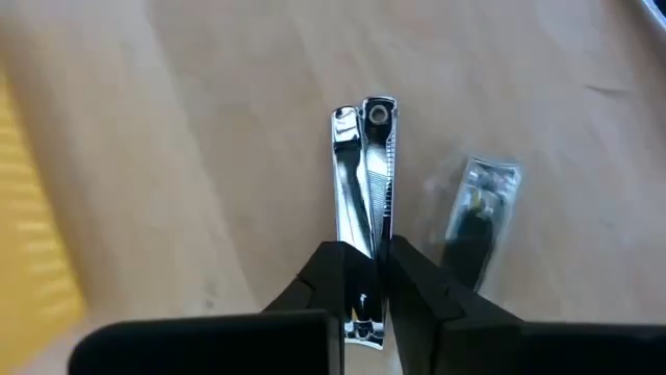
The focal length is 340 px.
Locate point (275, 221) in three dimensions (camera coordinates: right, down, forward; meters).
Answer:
(-0.016, 0.008, 0.089)

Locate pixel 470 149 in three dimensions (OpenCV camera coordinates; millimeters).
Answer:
(34, -10, 85)

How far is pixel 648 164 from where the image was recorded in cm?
8.2

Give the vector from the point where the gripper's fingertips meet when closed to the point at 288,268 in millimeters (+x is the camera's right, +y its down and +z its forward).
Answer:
(-23, 2, -19)

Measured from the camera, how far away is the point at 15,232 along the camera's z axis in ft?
0.309

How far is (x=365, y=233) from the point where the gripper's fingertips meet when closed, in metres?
0.024

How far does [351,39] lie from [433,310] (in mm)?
65

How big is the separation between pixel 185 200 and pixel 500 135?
0.083 m

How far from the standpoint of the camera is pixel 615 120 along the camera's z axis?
82 mm

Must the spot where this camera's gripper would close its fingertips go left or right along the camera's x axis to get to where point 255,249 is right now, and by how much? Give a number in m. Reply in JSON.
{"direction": "left", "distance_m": 0.032}

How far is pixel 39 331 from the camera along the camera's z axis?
97 mm

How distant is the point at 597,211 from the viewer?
84 millimetres

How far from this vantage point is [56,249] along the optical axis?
0.310 ft

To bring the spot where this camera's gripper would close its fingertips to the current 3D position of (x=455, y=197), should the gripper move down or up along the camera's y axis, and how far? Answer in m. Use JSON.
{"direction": "up", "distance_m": 0.017}

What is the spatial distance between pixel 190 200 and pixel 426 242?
0.063 metres

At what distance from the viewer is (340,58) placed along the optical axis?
84 millimetres

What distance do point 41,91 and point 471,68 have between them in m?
0.113

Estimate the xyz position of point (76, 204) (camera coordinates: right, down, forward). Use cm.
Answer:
(-7.2, 0.4, 9.2)

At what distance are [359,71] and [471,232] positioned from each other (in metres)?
0.050

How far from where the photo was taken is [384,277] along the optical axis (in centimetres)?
9.3

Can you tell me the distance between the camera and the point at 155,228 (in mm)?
91
